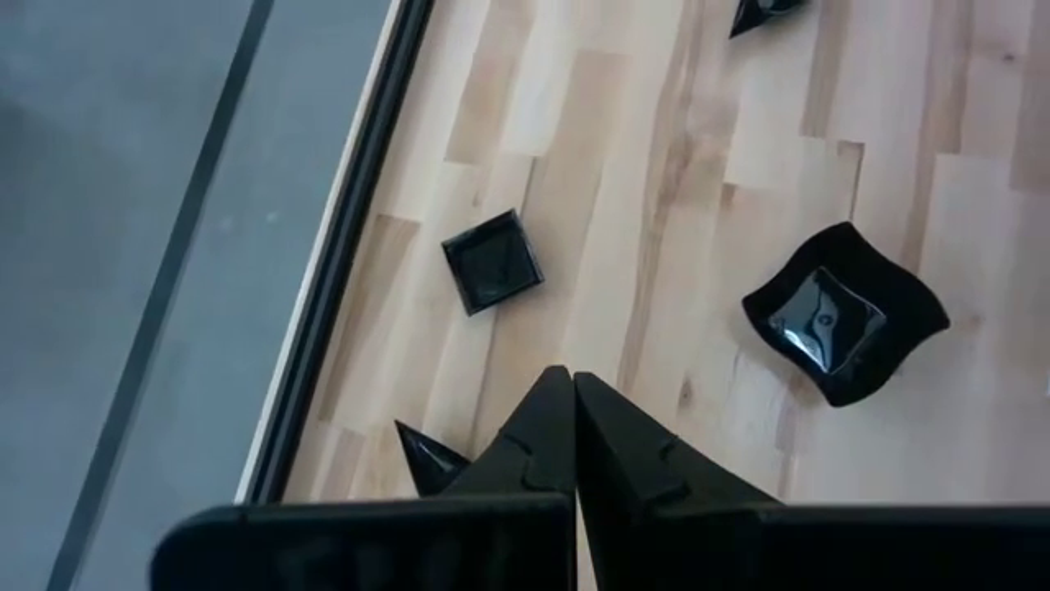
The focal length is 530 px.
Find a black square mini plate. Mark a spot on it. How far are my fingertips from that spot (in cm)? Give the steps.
Where the fingertips would meet: at (578, 393), depth ≈ 11.0 cm
Black square mini plate: at (844, 312), depth ≈ 32.8 cm
Forward = object depth − fingertip depth = 32.8 − 11.0 = 21.8 cm
Right of the fingertips ≈ 18.5 cm
Down from the fingertips ≈ -1.1 cm
Total distance = √(forward² + right² + down²) = √(21.8² + 18.5² + (-1.1)²) = 28.6 cm
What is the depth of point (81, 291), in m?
1.604
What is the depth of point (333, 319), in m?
0.428
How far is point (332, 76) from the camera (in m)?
1.536
